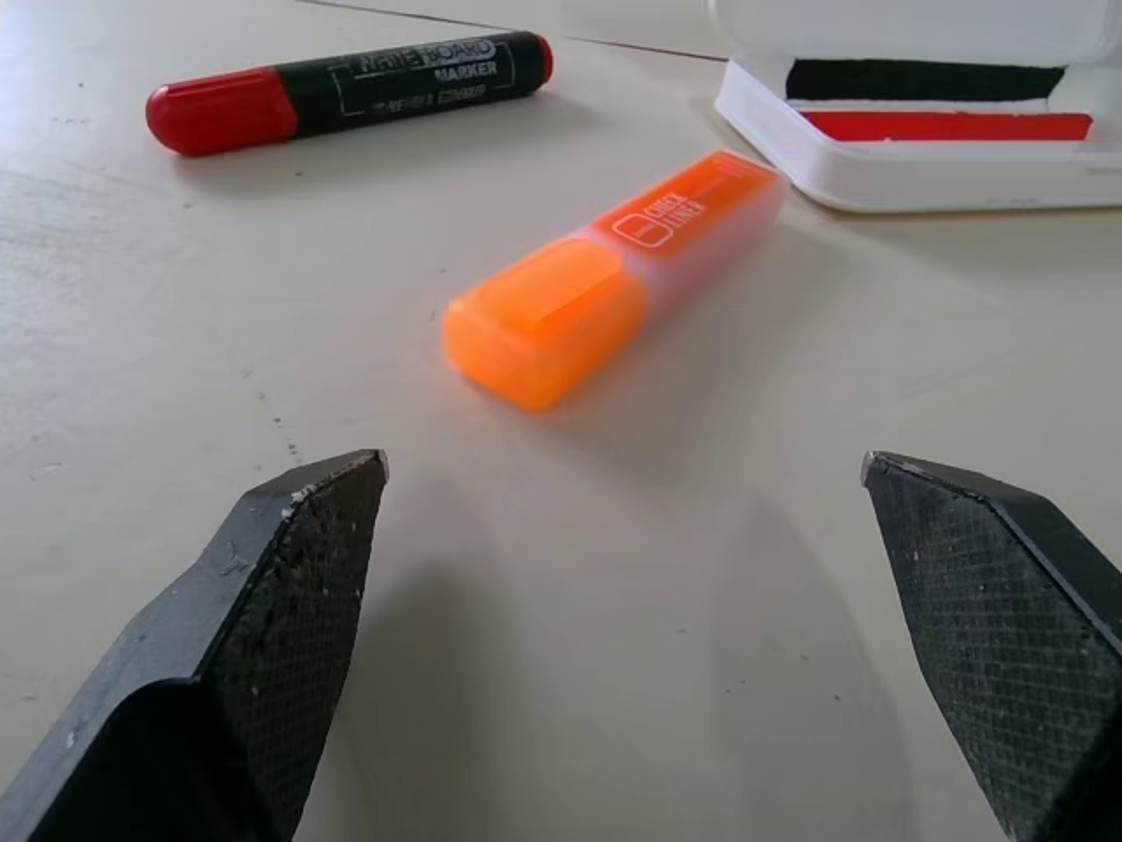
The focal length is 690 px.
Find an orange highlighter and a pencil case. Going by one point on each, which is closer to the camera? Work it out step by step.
Orange highlighter: pixel (605, 274), depth ≈ 14.0 cm
Pencil case: pixel (910, 165), depth ≈ 19.0 cm
Compare the depths: 14.0 < 19.0
Closer: orange highlighter
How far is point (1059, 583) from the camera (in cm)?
6.2
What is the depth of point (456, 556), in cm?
10.9
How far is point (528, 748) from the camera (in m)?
0.091
